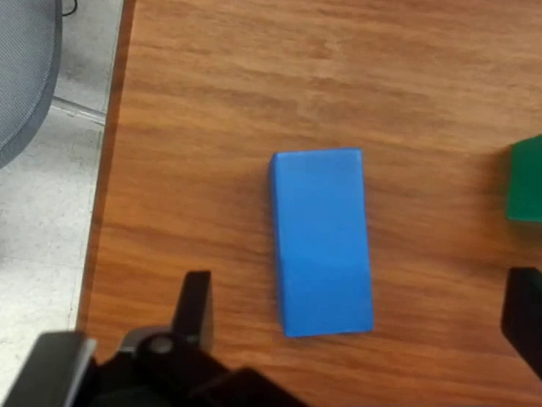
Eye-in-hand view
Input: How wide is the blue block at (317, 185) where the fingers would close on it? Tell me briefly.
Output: From the image, the width of the blue block at (317, 185) is estimated at 0.030 m.
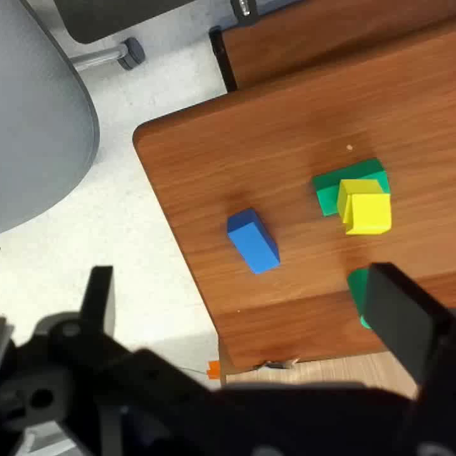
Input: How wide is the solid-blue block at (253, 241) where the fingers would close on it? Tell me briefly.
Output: From the image, the width of the solid-blue block at (253, 241) is estimated at 0.034 m.
